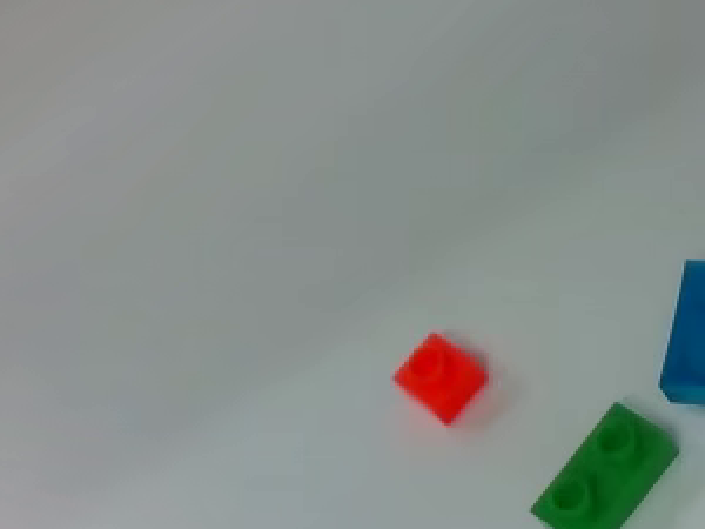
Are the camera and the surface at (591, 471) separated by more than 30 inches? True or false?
false
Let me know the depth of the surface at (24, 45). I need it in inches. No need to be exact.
around 19 inches
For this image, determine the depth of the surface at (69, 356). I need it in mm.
around 405 millimetres
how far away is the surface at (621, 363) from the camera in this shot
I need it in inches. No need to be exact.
around 13 inches
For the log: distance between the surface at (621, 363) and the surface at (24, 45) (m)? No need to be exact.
around 0.25 metres
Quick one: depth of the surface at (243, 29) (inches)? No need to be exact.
around 17 inches
